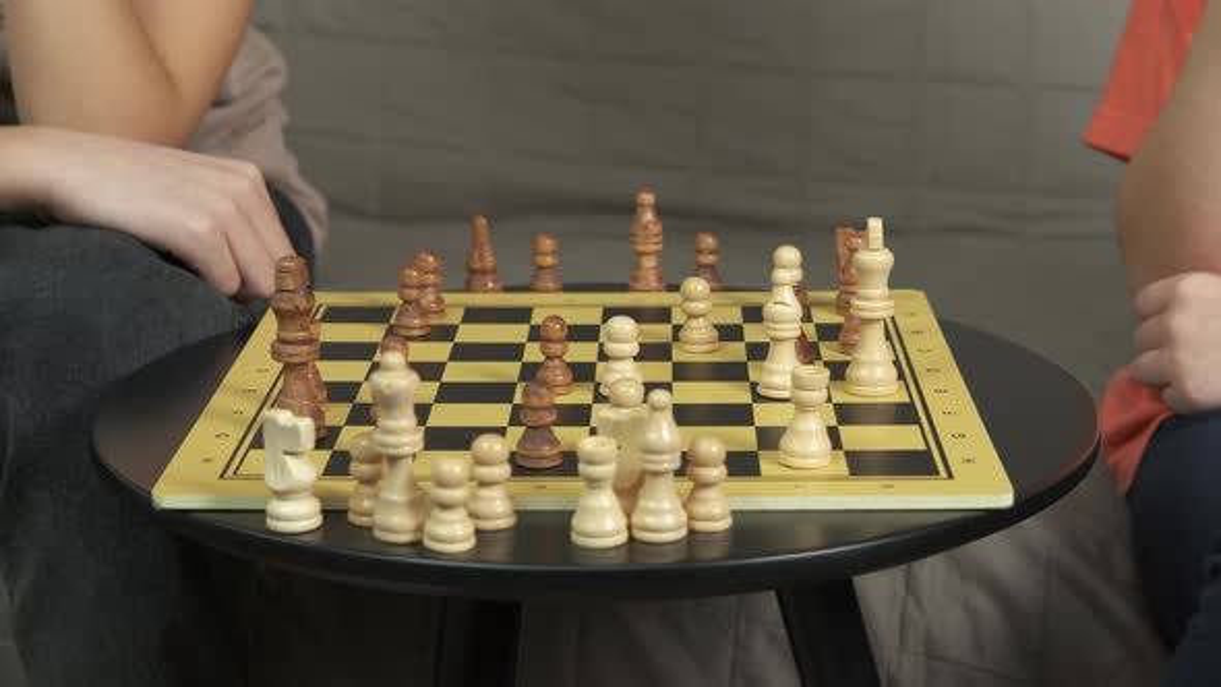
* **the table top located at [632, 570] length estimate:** 387 mm
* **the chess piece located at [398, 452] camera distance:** 1150 mm
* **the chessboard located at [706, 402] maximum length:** 347 mm
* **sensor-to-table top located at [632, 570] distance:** 1109 mm
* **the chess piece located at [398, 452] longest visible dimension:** 78 mm
